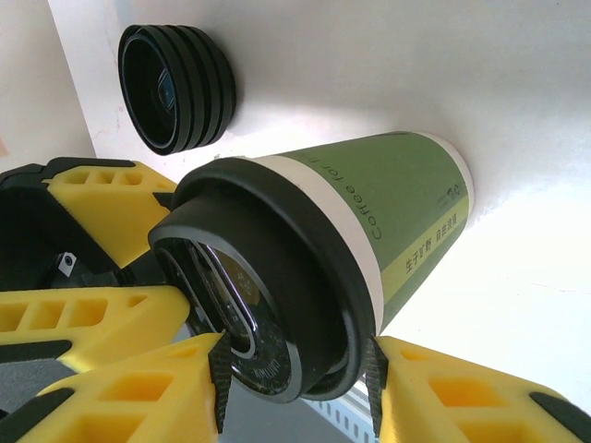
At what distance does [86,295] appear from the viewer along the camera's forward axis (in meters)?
0.121

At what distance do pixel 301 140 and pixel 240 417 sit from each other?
479mm

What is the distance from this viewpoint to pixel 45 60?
599 millimetres

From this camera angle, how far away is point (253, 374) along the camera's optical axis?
0.386ft

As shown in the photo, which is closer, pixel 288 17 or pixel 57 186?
pixel 57 186

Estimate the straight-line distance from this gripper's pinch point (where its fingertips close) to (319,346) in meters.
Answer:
0.005

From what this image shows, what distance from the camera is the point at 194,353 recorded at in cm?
8.0

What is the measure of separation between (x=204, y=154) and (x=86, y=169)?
7.07 inches

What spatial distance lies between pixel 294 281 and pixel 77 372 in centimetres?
7.4

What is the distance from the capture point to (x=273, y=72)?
0.788 ft

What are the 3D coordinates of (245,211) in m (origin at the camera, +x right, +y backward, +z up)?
(-0.013, -0.097, 0.003)

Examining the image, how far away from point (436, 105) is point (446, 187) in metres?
0.048

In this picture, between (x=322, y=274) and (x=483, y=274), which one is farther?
(x=483, y=274)

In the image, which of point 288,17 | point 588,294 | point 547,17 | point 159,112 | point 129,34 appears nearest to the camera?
point 547,17

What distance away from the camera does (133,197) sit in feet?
0.540

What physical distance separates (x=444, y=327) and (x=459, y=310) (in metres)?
0.018

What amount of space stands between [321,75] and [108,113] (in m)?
0.402

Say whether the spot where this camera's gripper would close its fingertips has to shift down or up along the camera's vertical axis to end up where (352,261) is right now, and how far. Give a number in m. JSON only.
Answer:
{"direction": "up", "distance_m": 0.023}

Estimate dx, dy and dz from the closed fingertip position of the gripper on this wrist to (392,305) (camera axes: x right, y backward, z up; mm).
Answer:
(30, -22, 7)

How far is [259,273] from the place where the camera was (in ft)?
0.290

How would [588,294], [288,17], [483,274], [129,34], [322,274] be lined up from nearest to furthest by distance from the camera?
[322,274] < [588,294] < [483,274] < [288,17] < [129,34]

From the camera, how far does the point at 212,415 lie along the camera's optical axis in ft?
0.255

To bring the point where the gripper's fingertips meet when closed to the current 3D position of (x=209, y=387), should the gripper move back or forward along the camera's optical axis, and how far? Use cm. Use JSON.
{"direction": "back", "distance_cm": 1.9}

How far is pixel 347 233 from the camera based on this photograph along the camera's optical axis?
9.9 centimetres

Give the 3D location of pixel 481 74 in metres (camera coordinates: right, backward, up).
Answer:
(0.079, -0.152, 0.062)

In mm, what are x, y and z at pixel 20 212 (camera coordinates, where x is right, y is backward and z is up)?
(-123, -161, 4)

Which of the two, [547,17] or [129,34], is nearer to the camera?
[547,17]
